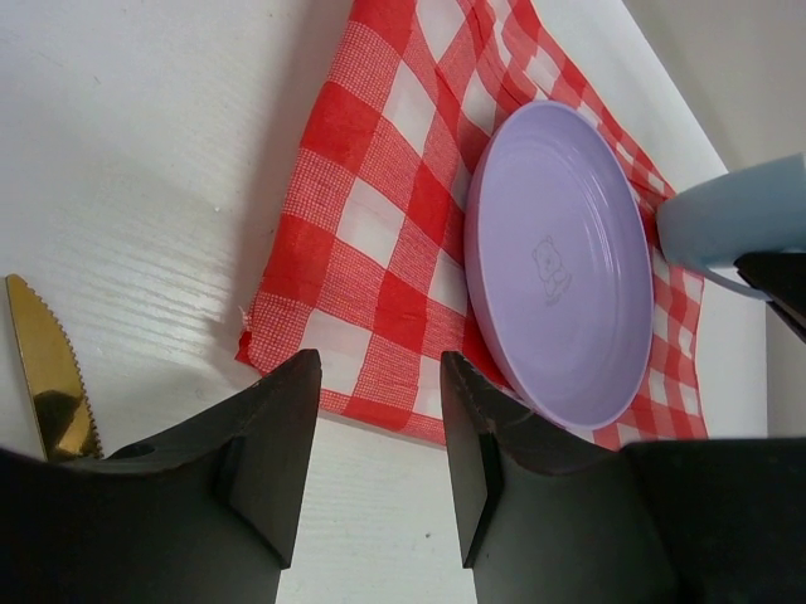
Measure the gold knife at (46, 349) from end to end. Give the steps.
True span ≈ 5.2 cm
Edge pixels: (30, 287), (74, 457)
Span in pixels = √((74 - 30)² + (457 - 287)²) = 176 px
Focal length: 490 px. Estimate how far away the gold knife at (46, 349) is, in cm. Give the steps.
Distance = focal length · true span / span in pixels = 490 · 5.2 / 176 = 14.5 cm
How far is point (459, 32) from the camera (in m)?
0.241
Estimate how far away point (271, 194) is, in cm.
20.1
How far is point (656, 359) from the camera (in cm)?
41.3
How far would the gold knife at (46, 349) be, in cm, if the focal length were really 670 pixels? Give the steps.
Distance = focal length · true span / span in pixels = 670 · 5.2 / 176 = 19.8 cm
